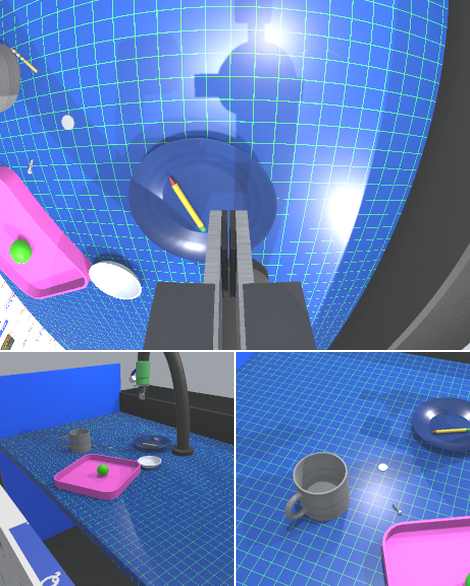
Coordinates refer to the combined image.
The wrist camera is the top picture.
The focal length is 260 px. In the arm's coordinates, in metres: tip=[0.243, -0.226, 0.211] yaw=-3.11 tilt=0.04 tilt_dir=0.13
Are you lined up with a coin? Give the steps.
Coin: pixel (67, 121)
Spot straight below the gripper: (235, 107)
Gap right in the picture ≈ -0.192 m
Gap up in the picture ≈ -0.007 m
Picture right, in the arm's axes = (cos(yaw), sin(yaw)) = (cos(-3.11), sin(-3.11)) = (-1.000, -0.032)
Picture up, in the arm's axes = (-sin(yaw), cos(yaw)) = (0.032, -1.000)
Move = gap right · picture right + gap up · picture up = -0.192 · (-1.000, -0.032) + (-0.007) · (0.032, -1.000) = (0.192, 0.013) m
Target = tip + move = (0.243, -0.226) + (0.192, 0.013) = (0.435, -0.213) m
Distance to move = √(0.192² + 0.013²) = 0.192 m
Lined up (within 0.02 m)? 0.192 ≥ 0.02, so no
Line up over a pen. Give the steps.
Pen: pixel (187, 205)
Spot straight below the gripper: (235, 107)
Gap right in the picture ≈ -0.054 m
Gap up in the picture ≈ -0.110 m
Picture right, in the arm's axes = (cos(yaw), sin(yaw)) = (cos(-3.11), sin(-3.11)) = (-1.000, -0.032)
Picture up, in the arm's axes = (-sin(yaw), cos(yaw)) = (0.032, -1.000)
Move = gap right · picture right + gap up · picture up = -0.054 · (-1.000, -0.032) + (-0.110) · (0.032, -1.000) = (0.050, 0.112) m
Target = tip + move = (0.243, -0.226) + (0.050, 0.112) = (0.293, -0.114) m
Distance to move = √(0.050² + 0.112²) = 0.123 m
Lined up before moving (within 0.02 m)? 0.123 ≥ 0.02, so no
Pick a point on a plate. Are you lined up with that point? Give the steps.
Plate: pixel (205, 190)
Spot straight below the gripper: (235, 107)
Gap right in the picture ≈ -0.032 m
Gap up in the picture ≈ -0.096 m
Picture right, in the arm's axes = (cos(yaw), sin(yaw)) = (cos(-3.11), sin(-3.11)) = (-1.000, -0.032)
Picture up, in the arm's axes = (-sin(yaw), cos(yaw)) = (0.032, -1.000)
Move = gap right · picture right + gap up · picture up = -0.032 · (-1.000, -0.032) + (-0.096) · (0.032, -1.000) = (0.029, 0.097) m
Target = tip + move = (0.243, -0.226) + (0.029, 0.097) = (0.272, -0.129) m
Distance to move = √(0.029² + 0.097²) = 0.101 m
Lined up (within 0.02 m)? 0.101 ≥ 0.02, so no
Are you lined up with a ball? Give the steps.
Ball: pixel (20, 251)
Spot straight below the gripper: (235, 107)
Gap right in the picture ≈ -0.356 m
Gap up in the picture ≈ -0.203 m
Picture right, in the arm's axes = (cos(yaw), sin(yaw)) = (cos(-3.11), sin(-3.11)) = (-1.000, -0.032)
Picture up, in the arm's axes = (-sin(yaw), cos(yaw)) = (0.032, -1.000)
Move = gap right · picture right + gap up · picture up = -0.356 · (-1.000, -0.032) + (-0.203) · (0.032, -1.000) = (0.350, 0.214) m
Target = tip + move = (0.243, -0.226) + (0.350, 0.214) = (0.593, -0.012) m
Distance to move = √(0.350² + 0.214²) = 0.410 m
Lined up (within 0.02 m)? 0.410 ≥ 0.02, so no
